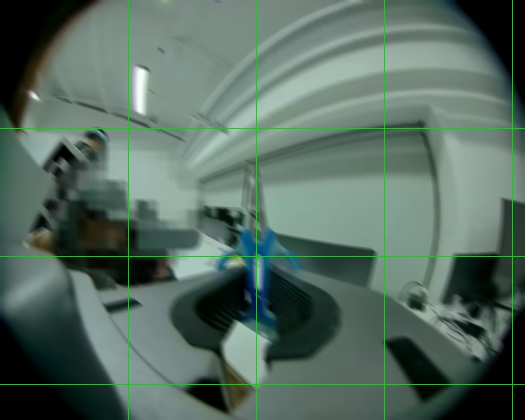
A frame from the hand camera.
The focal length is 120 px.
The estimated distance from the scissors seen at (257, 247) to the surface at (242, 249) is 1.3 centimetres.
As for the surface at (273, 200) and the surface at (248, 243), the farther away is the surface at (273, 200).
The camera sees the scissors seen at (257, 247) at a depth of 10.9 centimetres.
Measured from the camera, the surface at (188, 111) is 210.9 centimetres away.
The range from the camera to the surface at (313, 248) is 66.0 centimetres.
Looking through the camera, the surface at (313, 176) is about 98.7 centimetres away.
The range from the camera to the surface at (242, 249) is 10.6 centimetres.
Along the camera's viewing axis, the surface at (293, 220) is 108.1 centimetres out.
